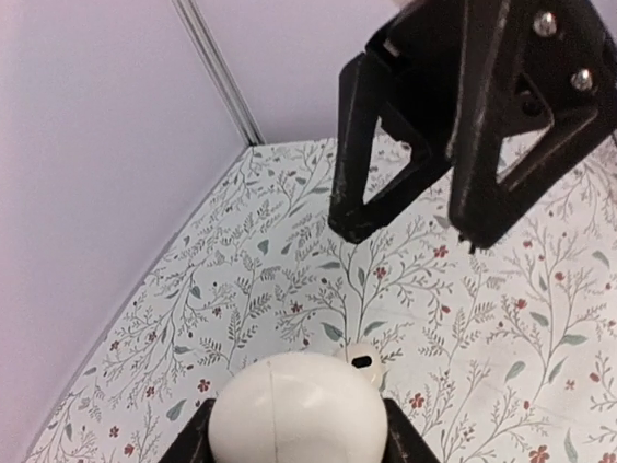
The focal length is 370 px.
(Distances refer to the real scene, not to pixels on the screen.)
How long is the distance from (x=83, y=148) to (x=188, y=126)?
0.232m

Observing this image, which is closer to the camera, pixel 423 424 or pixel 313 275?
pixel 423 424

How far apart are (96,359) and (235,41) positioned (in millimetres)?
637

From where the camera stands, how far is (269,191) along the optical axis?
24.95 inches

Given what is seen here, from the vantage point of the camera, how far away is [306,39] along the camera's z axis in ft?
2.034

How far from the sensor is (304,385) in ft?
0.230

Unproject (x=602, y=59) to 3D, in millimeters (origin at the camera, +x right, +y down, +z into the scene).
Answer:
(86, -50, 78)

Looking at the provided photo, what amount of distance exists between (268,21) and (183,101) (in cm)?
22.6

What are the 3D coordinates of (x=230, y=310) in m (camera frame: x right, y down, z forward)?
(-0.100, 0.101, 0.466)

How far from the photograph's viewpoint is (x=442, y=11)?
0.111 meters

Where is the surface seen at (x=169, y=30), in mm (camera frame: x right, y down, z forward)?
(-271, -394, 623)

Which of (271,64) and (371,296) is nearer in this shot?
(371,296)

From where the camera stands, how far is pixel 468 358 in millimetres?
315

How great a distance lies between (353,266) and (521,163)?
37.0cm

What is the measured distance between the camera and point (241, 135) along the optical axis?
0.820 metres

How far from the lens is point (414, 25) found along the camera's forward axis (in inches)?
4.88

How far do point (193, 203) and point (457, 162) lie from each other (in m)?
0.672

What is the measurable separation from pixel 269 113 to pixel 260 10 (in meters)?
0.235

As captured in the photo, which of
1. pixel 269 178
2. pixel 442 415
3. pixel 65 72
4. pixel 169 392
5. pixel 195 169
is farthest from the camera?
pixel 195 169

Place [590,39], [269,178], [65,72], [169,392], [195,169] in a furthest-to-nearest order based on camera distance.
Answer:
1. [195,169]
2. [269,178]
3. [65,72]
4. [169,392]
5. [590,39]

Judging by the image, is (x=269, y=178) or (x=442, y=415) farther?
(x=269, y=178)

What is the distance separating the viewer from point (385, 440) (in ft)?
0.240

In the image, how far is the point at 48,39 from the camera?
1.389ft
